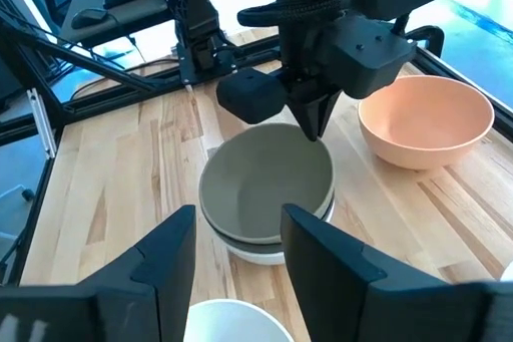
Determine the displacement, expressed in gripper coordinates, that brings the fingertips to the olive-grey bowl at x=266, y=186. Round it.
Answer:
right: 0.05 meters, down: 0.10 meters and forward: 0.24 meters
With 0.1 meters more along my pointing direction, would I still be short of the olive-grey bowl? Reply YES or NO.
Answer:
YES
